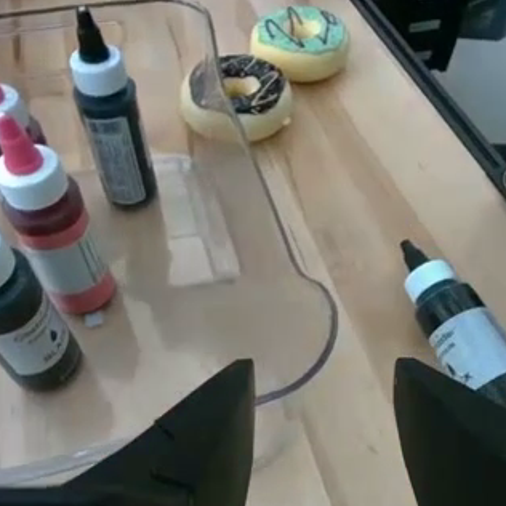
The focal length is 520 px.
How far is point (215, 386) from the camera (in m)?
0.090
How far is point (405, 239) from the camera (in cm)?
33.6
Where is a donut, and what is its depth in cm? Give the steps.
Pixel: (300, 36)
Edges: (250, 44), (348, 44)
Apparent size = 348 - 250 = 98 px
True size ≈ 7.9 cm
Distance from the camera = focal length · true size / apparent size = 520 · 7.9 / 98 = 41.9 cm
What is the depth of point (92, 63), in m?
0.265
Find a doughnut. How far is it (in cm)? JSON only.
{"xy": [257, 88], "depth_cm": 38.1}
